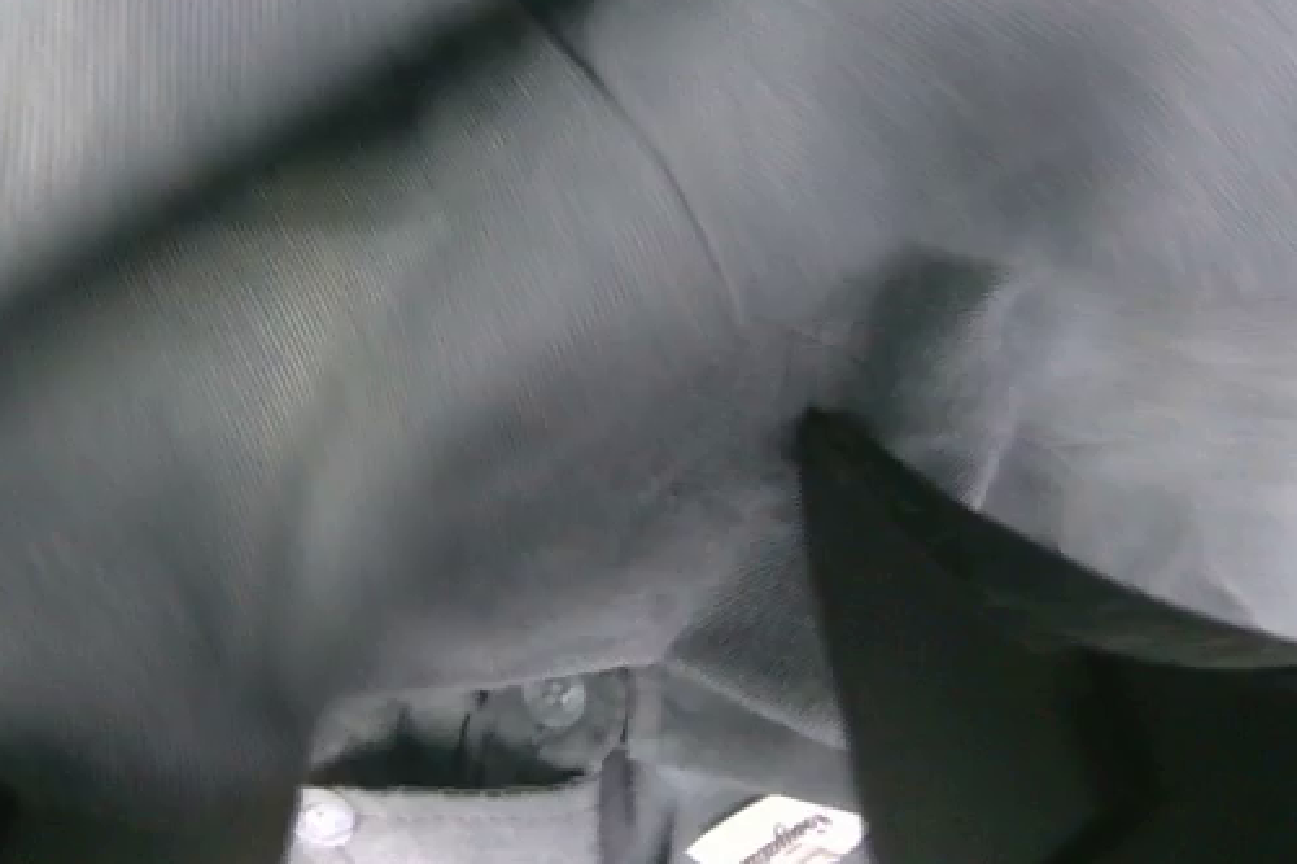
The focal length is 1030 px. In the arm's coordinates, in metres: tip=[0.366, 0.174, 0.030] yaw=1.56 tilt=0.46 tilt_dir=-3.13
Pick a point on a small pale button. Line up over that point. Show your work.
Small pale button: at (325, 826)
Going straight down, the gripper lands at: (576, 434)
Gap right in the image ≈ -0.042 m
Gap up in the image ≈ -0.069 m
Image right, in the arm's axes = (cos(yaw), sin(yaw)) = (cos(1.56), sin(1.56)) = (0.011, 1.000)
Image up, in the arm's axes = (-sin(yaw), cos(yaw)) = (-1.000, 0.011)
Move = gap right × image right + gap up × image up = -0.042 × (0.011, 1.000) + (-0.069) × (-1.000, 0.011) = (0.069, -0.043) m
Goal = tip + move = (0.366, 0.174) + (0.069, -0.043) = (0.435, 0.131) m
Distance to move = √(0.069² + (-0.043)²) = 0.081 m
Lined up to begin with (within 0.02 m)? 0.081 ≥ 0.02, so no
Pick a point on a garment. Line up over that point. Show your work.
Garment: at (361, 144)
Going straight down, the gripper lands at: (576, 434)
Gap right in the image ≈ -0.027 m
Gap up in the image ≈ 0.043 m
Image right, in the arm's axes = (cos(yaw), sin(yaw)) = (cos(1.56), sin(1.56)) = (0.011, 1.000)
Image up, in the arm's axes = (-sin(yaw), cos(yaw)) = (-1.000, 0.011)
Move = gap right × image right + gap up × image up = -0.027 × (0.011, 1.000) + 0.043 × (-1.000, 0.011) = (-0.043, -0.027) m
Goal = tip + move = (0.366, 0.174) + (-0.043, -0.027) = (0.323, 0.147) m
Distance to move = √((-0.043)² + (-0.027)²) = 0.051 m
Lined up to begin with (within 0.02 m)? 0.051 ≥ 0.02, so no
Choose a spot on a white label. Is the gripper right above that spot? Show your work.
White label: at (782, 844)
Going straight down, the gripper lands at: (576, 434)
Gap right in the image ≈ 0.036 m
Gap up in the image ≈ -0.088 m
Image right, in the arm's axes = (cos(yaw), sin(yaw)) = (cos(1.56), sin(1.56)) = (0.011, 1.000)
Image up, in the arm's axes = (-sin(yaw), cos(yaw)) = (-1.000, 0.011)
Move = gap right × image right + gap up × image up = 0.036 × (0.011, 1.000) + (-0.088) × (-1.000, 0.011) = (0.088, 0.035) m
Goal = tip + move = (0.366, 0.174) + (0.088, 0.035) = (0.454, 0.209) m
Distance to move = √(0.088² + 0.035²) = 0.095 m
Lined up (within 0.02 m)? 0.095 ≥ 0.02, so no
